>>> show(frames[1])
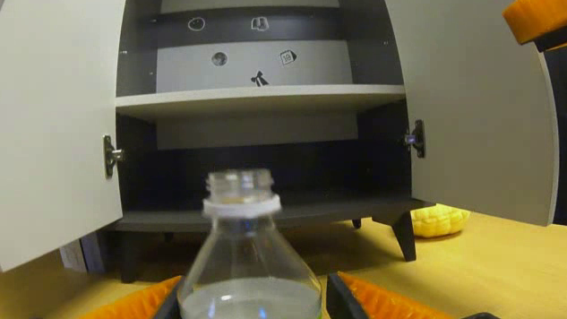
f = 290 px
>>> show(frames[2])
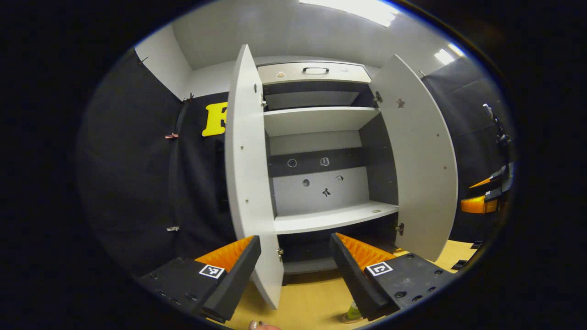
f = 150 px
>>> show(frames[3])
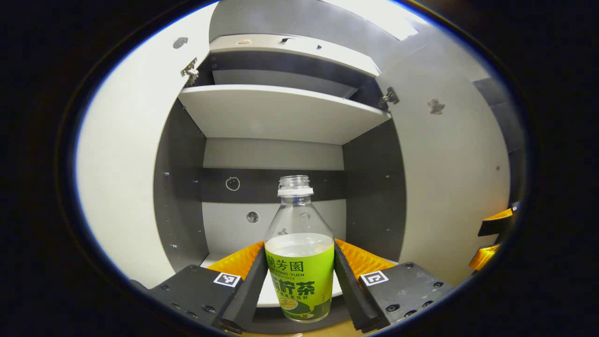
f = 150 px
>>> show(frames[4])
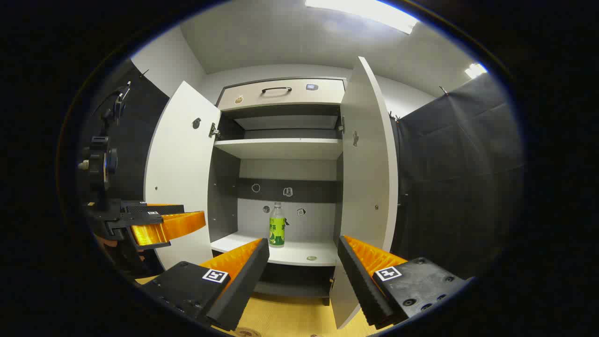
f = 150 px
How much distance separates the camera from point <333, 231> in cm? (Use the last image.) 63.9 centimeters
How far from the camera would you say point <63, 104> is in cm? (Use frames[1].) 24.3 centimeters
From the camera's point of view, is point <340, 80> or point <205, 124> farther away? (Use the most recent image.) Point <340, 80>
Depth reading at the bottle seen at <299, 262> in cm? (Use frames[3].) 9.2 centimeters
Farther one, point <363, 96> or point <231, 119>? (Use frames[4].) Point <231, 119>
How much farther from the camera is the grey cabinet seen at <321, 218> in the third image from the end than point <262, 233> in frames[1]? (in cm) 41.8 centimeters
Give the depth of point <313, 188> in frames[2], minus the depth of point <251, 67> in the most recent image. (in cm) -100.5 centimeters
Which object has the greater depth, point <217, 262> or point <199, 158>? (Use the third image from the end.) Point <199, 158>
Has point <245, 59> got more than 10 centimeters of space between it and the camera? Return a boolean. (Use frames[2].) True
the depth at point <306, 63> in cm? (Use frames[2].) 52.4 centimeters
